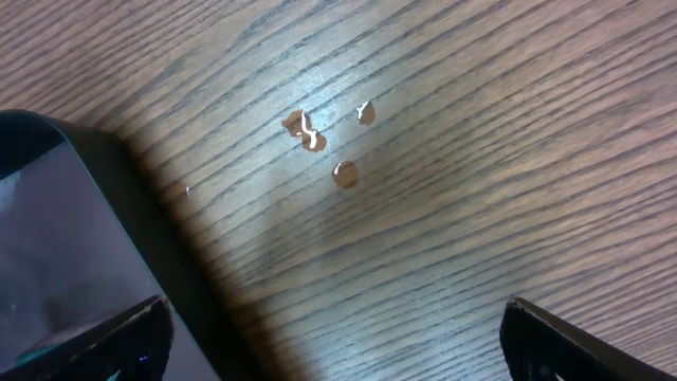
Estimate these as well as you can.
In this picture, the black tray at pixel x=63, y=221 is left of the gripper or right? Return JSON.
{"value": "left"}
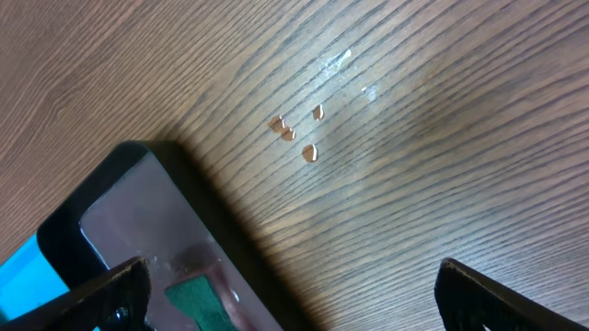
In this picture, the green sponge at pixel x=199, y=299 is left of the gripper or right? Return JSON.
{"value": "left"}
